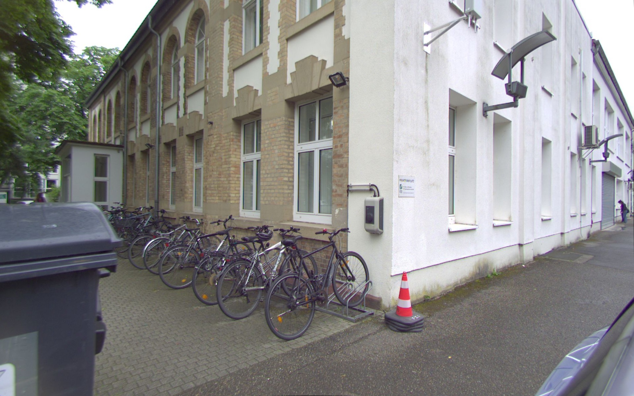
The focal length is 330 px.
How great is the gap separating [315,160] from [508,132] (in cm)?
484

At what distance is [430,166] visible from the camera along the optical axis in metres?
5.00

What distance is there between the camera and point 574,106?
42.1 feet

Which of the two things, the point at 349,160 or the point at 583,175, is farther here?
the point at 583,175

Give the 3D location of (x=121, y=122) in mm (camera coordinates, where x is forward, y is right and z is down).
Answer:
(15839, -9265, -3314)

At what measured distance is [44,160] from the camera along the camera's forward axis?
93.6ft

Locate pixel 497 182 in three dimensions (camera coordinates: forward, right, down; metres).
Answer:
(6.85, 3.86, -0.23)

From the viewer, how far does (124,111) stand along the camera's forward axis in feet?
50.8

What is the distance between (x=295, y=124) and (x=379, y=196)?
9.06ft

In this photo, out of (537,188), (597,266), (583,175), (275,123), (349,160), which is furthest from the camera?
(583,175)

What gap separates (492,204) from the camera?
21.9 feet

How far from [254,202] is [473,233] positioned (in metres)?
4.60

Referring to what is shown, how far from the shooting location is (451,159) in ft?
21.6

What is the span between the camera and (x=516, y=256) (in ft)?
25.2

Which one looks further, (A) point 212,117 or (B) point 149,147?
(B) point 149,147

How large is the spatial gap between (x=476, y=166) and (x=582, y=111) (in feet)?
34.9

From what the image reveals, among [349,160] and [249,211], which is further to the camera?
[249,211]

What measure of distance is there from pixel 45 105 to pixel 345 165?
34.0m

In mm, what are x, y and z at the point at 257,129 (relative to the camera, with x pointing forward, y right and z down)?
(7486, -1255, -1428)

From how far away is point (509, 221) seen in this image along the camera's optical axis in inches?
283

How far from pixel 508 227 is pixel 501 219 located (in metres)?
0.40

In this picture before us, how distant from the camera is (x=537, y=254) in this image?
8.99 metres

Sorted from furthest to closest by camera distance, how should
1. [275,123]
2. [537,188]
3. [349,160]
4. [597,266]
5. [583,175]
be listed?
[583,175], [537,188], [597,266], [275,123], [349,160]
